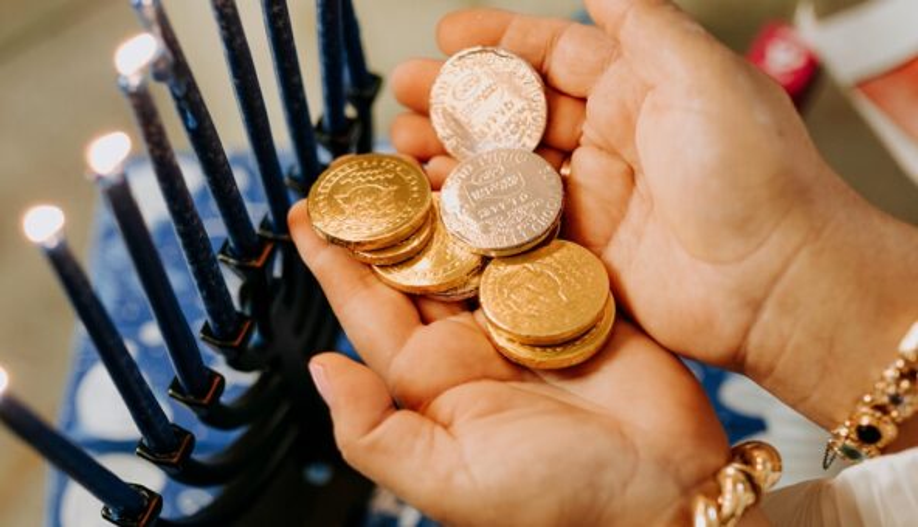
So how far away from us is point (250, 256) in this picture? 39.2 cm.
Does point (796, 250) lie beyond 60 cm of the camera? No.
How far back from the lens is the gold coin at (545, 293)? 40.5 cm.
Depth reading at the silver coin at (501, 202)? 42.2 cm.
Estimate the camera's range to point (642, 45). 40.3 cm.
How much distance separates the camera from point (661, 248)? 40.2 cm.
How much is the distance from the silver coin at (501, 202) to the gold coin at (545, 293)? 3.8 cm.
